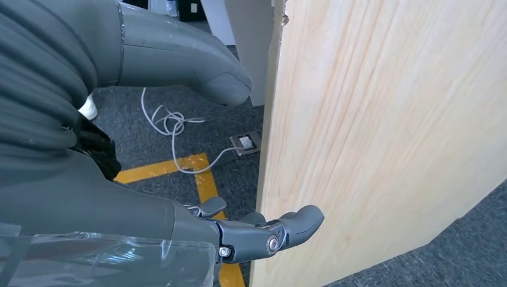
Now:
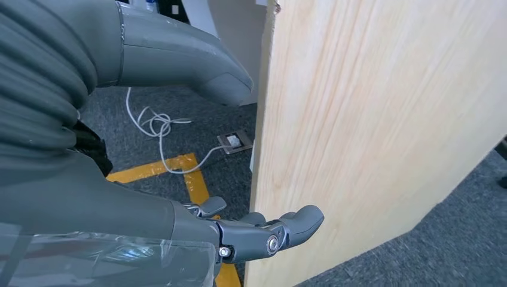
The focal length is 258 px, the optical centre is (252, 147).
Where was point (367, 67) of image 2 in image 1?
[385, 80]
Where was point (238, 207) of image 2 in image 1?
[247, 210]
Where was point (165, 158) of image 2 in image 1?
[177, 157]
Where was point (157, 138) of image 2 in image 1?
[170, 136]
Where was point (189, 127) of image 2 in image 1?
[202, 127]
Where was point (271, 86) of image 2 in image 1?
[277, 101]
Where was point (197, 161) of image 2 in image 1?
[209, 162]
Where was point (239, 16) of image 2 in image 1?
[256, 16]
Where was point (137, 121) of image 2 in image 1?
[151, 119]
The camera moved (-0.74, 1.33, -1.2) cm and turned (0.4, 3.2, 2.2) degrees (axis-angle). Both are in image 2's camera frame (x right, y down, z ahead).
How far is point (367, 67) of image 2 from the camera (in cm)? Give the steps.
In image 1: (385, 80)
Lens distortion: small
Corrected for the turn = (385, 80) rotated by (-0.4, -3.2, -2.2) degrees = (365, 79)
Disparity in y = 79 − 67 = 12 px
Pixels from centre = 79 − 147 = -68 px
Depth = (focal length × move down − pixels from centre × move ahead) / disparity = (258 × 1.33 − (-68) × (-1.2)) / 12 = (343.14 − 81.6) / 12 = 261.54 / 12 = 21.8 cm
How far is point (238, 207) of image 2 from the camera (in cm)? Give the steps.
In image 1: (247, 210)
Lens distortion: small
Corrected for the turn = (247, 210) rotated by (-0.4, -3.2, -2.2) degrees = (235, 212)
Disparity in y = 212 − 207 = 5 px, too small to triangulate
Estimated depth ≈ 78.1 cm
